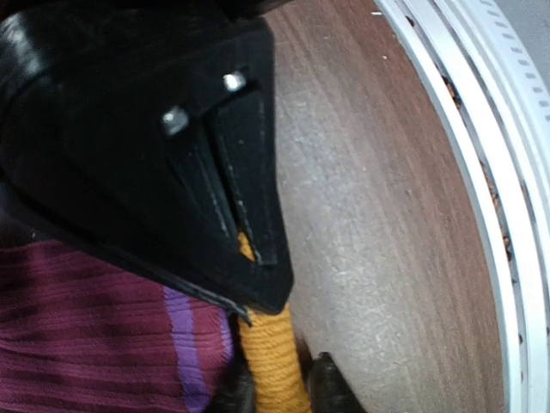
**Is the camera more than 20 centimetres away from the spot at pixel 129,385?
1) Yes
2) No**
2) No

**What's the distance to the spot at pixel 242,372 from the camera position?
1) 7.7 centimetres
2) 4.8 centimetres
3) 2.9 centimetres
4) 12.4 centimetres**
1) 7.7 centimetres

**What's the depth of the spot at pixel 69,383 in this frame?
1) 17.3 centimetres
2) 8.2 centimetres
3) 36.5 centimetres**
2) 8.2 centimetres

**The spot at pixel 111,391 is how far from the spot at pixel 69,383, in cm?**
2.1 centimetres

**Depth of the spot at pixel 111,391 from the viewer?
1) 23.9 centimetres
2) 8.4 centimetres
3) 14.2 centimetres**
2) 8.4 centimetres

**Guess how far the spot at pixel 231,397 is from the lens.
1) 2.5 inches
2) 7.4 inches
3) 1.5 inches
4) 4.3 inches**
1) 2.5 inches

